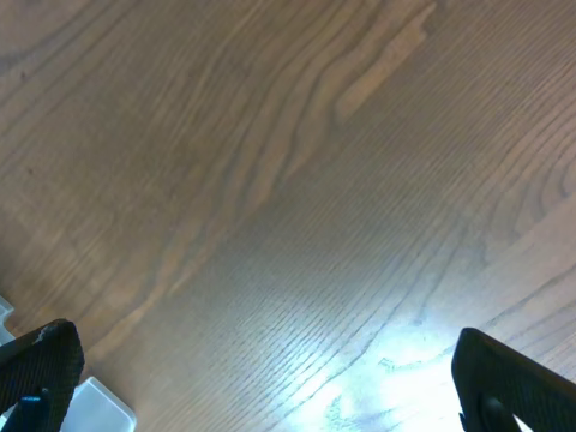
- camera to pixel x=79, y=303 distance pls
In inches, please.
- Somewhere near 14.3 inches.
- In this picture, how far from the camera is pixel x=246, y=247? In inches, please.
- About 13.9 inches from the camera.
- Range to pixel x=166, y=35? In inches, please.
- 12.9 inches, roughly.
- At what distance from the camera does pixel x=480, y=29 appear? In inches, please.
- 12.8 inches from the camera.
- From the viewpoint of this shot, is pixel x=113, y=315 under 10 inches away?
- No.
